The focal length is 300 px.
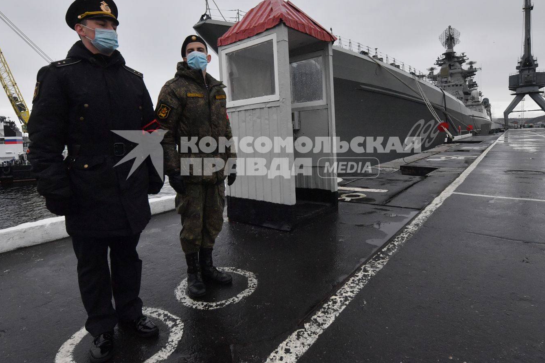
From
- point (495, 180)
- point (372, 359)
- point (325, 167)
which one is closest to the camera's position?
point (372, 359)

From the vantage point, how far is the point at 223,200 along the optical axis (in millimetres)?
2707

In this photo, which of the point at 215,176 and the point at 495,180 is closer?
the point at 215,176

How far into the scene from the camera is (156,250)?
137 inches

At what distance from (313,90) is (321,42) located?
0.72 m

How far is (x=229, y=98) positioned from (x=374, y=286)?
2814 mm

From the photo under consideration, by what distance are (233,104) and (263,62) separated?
1297 mm

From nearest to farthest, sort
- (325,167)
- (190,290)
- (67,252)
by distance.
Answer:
(190,290) < (67,252) < (325,167)

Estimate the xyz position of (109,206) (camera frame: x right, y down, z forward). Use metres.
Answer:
(-1.00, 0.15, 1.83)

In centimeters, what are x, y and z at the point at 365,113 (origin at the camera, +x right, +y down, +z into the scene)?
(453, -340, 1457)

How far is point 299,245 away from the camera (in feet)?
11.2

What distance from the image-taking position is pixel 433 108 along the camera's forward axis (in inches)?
869

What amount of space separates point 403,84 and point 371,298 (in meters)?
17.4

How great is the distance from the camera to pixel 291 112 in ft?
12.4

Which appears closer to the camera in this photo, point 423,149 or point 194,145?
point 194,145

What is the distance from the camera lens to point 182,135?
8.20 ft

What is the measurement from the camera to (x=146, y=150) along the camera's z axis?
2.04m

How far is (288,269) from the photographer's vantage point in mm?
2881

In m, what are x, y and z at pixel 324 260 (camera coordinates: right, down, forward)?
(0.50, 0.75, 3.02)

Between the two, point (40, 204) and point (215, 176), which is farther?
point (40, 204)

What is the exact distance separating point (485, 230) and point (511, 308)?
1733 mm

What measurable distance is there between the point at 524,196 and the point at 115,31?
6.37 m

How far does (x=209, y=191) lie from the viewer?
266cm
